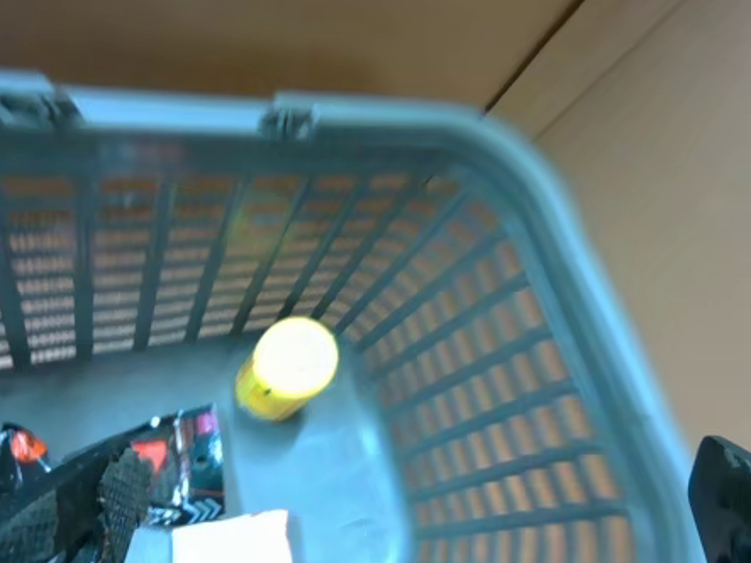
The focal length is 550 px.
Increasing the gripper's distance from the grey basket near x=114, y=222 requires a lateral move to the right.
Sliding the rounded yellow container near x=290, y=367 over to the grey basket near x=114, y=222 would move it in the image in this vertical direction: up.
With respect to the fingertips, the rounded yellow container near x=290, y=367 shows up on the left side of the frame.
